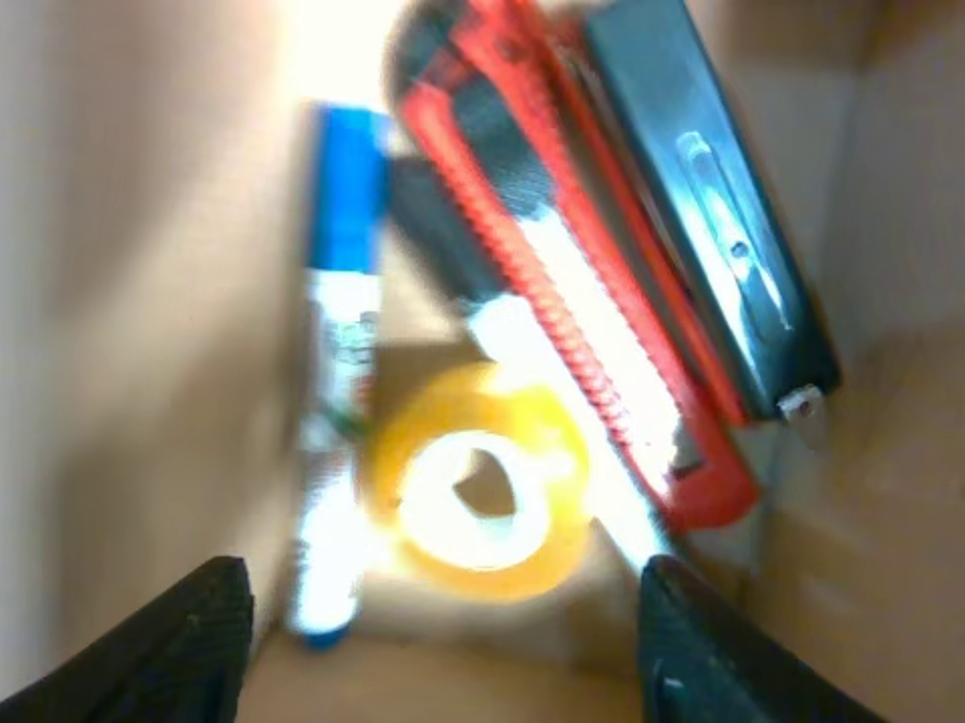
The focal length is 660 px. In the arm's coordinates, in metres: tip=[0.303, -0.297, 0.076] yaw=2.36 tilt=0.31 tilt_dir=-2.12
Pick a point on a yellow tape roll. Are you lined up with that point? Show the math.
Yellow tape roll: at (483, 410)
Going straight down, the gripper lands at: (449, 452)
Gap right in the picture: about 0.008 m
Gap up in the picture: about 0.012 m
Picture right, in the arm's axes = (cos(yaw), sin(yaw)) = (cos(2.36), sin(2.36)) = (-0.710, 0.704)
Picture up, in the arm's axes = (-sin(yaw), cos(yaw)) = (-0.704, -0.710)
Move = gap right * picture right + gap up * picture up = 0.008 * (-0.710, 0.704) + 0.012 * (-0.704, -0.710) = (-0.014, -0.003) m
Target = tip + move = (0.303, -0.297) + (-0.014, -0.003) = (0.289, -0.300) m
Distance to move = sqrt((-0.014)^2 + (-0.003)^2) = 0.014 m
Lined up (within 0.02 m)? 0.014 < 0.02, so yes
